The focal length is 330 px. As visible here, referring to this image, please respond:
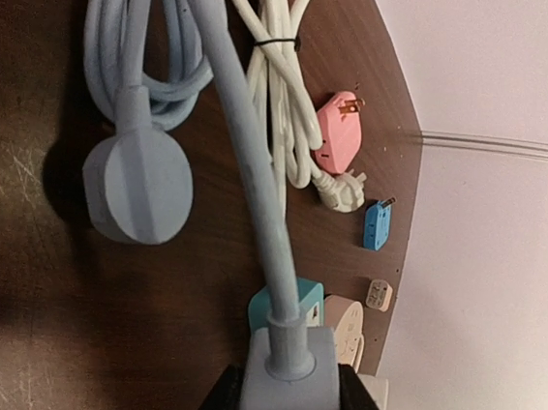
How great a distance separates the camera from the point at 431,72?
0.49 meters

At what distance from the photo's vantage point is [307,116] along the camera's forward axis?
6.19 inches

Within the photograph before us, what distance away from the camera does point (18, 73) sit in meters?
0.08

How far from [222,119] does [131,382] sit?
0.459 ft

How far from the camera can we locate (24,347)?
0.09 metres

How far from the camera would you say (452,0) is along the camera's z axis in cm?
32.3

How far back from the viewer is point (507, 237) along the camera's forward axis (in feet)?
2.02

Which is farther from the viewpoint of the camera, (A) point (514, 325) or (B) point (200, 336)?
(A) point (514, 325)

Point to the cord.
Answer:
[247, 162]

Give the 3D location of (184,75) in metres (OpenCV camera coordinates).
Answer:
(-0.035, -0.051, 0.118)

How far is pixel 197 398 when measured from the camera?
0.556 ft

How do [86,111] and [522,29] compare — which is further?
[522,29]

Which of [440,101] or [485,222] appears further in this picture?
[485,222]

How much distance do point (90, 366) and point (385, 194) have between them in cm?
42.8

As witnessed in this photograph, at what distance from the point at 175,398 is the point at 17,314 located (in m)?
0.10

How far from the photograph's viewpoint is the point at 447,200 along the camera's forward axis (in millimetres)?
714

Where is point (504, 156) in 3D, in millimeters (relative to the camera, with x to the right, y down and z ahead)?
(567, -123, 656)

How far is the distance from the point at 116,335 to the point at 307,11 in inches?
9.59
